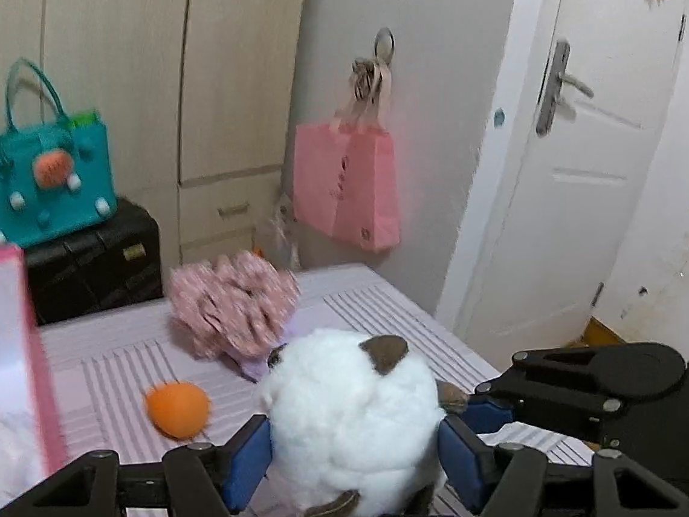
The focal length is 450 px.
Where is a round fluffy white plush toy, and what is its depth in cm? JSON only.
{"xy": [347, 424], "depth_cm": 14.4}
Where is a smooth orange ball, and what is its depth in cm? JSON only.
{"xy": [177, 407], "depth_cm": 28.4}
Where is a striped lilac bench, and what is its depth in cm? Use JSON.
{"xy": [118, 383], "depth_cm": 32.9}
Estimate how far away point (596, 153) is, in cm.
104.3
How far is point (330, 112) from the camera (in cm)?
110.4
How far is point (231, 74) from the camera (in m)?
1.018
